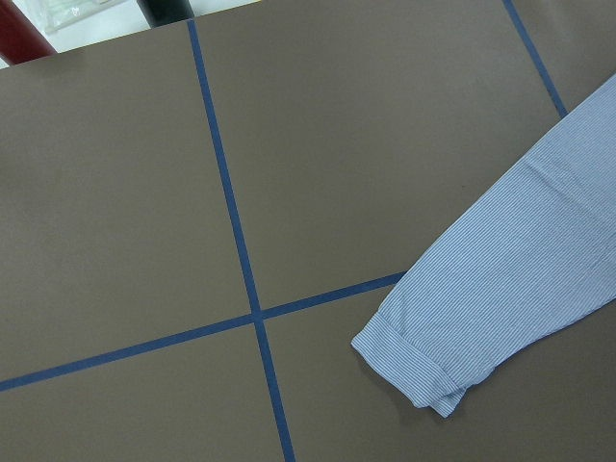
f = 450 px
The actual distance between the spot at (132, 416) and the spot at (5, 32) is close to 21.5 inches.
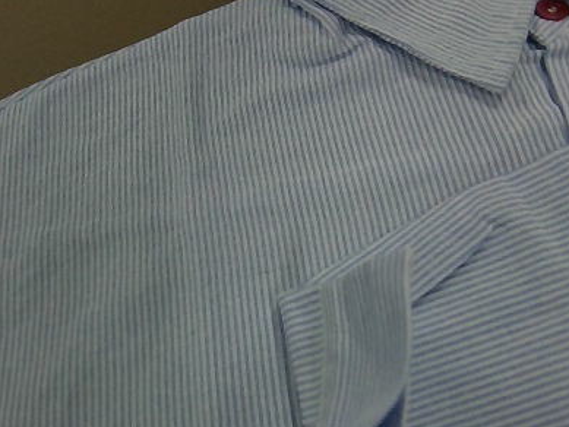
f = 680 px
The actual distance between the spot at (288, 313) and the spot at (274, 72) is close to 4.1 inches.
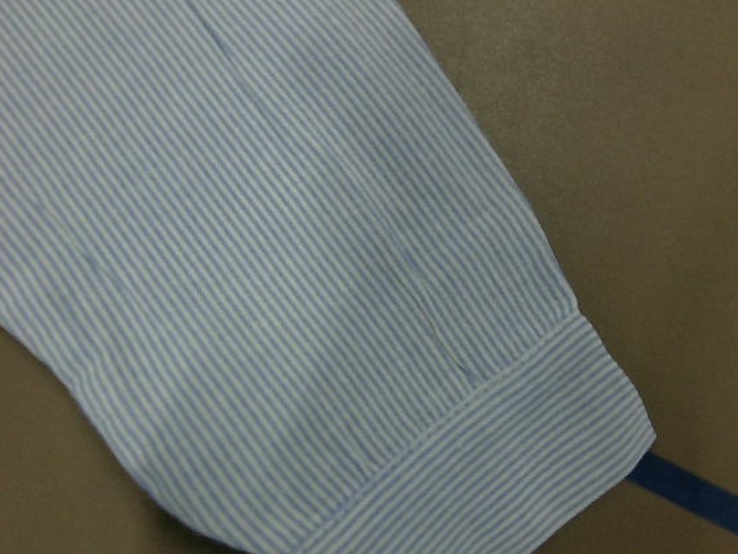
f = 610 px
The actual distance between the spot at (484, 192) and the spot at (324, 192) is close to 1.9 inches.
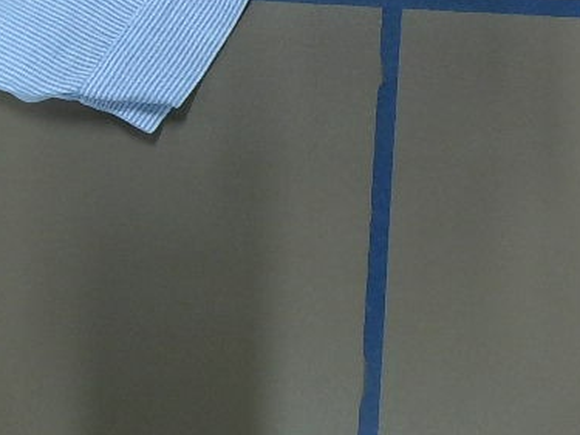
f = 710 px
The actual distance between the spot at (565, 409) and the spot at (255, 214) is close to 7.2 inches.
